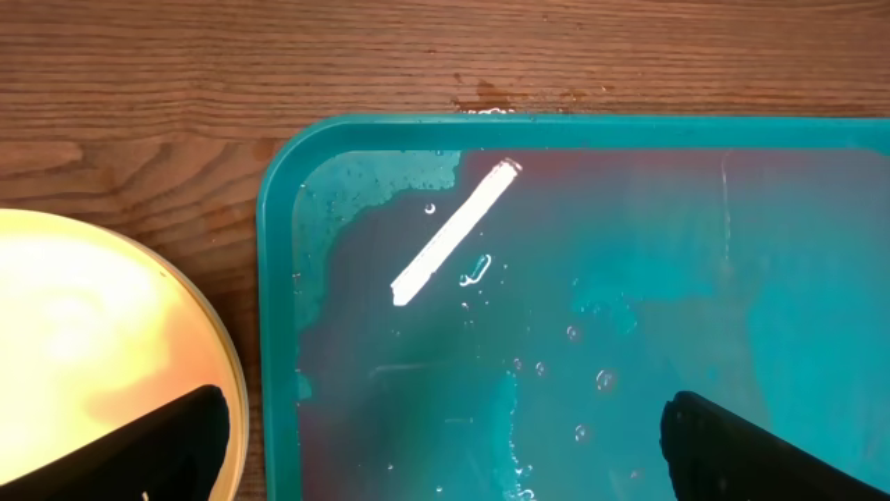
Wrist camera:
How much should the claw move across and up or down to aim at the turquoise tray at pixel (356, 153) (mm)? A rough figure will do.
left by 46, then up by 15
What's the approach-axis offset to the turquoise tray at pixel (356, 153) from the fingertips (mm)? A rough figure will do. Number only.
159
